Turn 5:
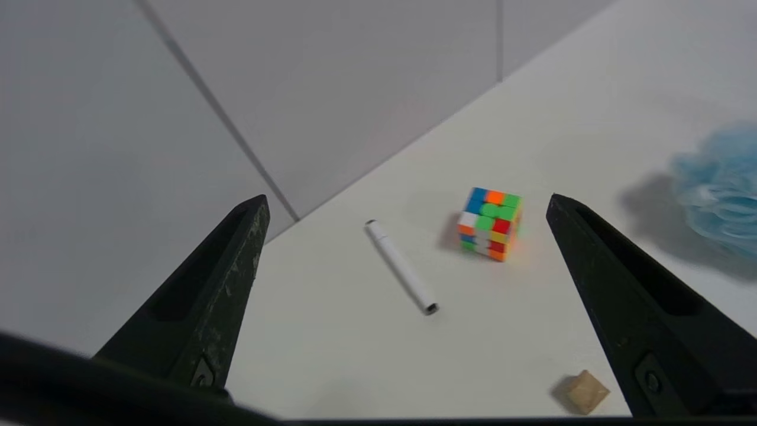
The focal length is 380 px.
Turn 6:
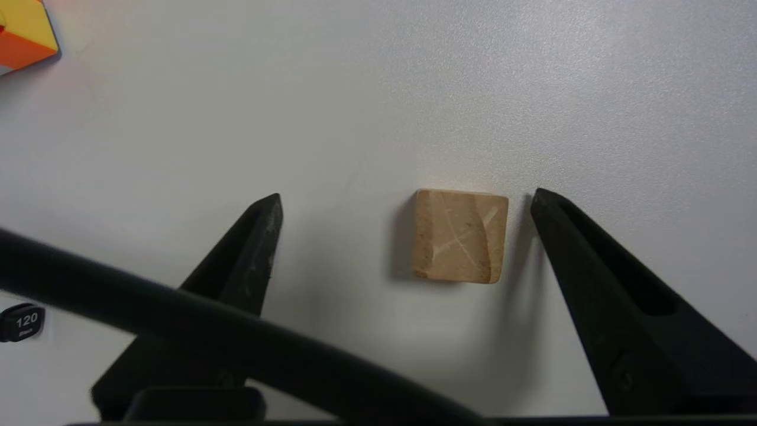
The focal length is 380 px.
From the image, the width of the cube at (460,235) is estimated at 1.0 inches.
